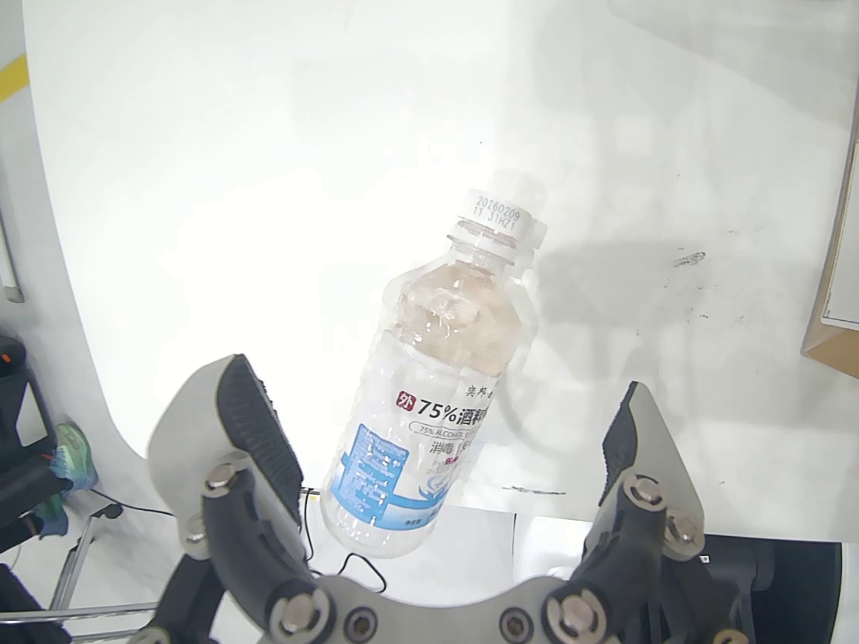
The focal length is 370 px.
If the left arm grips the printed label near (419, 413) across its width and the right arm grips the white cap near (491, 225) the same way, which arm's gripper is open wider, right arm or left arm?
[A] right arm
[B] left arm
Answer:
B
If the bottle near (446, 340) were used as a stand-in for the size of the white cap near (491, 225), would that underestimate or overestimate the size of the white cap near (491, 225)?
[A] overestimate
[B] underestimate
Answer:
A
